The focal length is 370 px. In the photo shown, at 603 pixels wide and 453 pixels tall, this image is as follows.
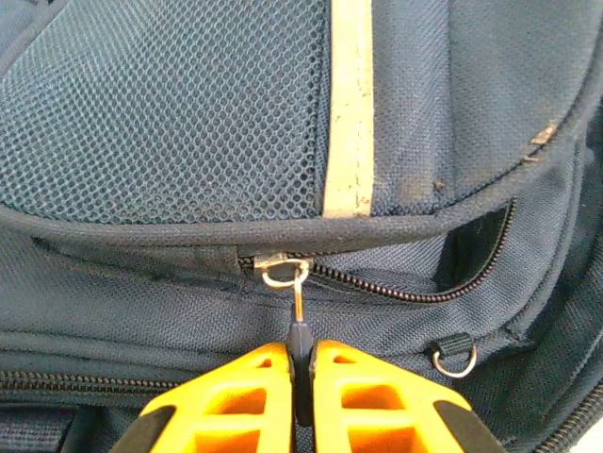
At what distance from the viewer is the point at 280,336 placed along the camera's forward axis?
0.11m

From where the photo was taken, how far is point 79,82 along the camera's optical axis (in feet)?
0.32

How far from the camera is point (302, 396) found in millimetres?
80

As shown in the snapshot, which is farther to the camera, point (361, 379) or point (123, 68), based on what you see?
point (123, 68)

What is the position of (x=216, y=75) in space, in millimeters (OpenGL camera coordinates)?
(-21, 38, -94)

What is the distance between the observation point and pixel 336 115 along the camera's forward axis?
0.09 metres

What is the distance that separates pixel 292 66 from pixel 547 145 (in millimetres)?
63

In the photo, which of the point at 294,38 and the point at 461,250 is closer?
the point at 294,38

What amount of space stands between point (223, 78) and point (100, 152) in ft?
0.12

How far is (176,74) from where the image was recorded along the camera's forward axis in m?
0.10

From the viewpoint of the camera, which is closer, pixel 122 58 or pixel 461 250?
pixel 122 58

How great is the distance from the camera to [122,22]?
102mm

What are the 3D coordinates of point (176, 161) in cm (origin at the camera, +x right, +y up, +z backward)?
(-3.0, 1.5, -9.1)

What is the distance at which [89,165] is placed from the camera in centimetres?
9.2

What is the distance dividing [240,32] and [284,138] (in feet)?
0.11

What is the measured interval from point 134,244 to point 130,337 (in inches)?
1.62

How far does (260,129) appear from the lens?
0.09 meters
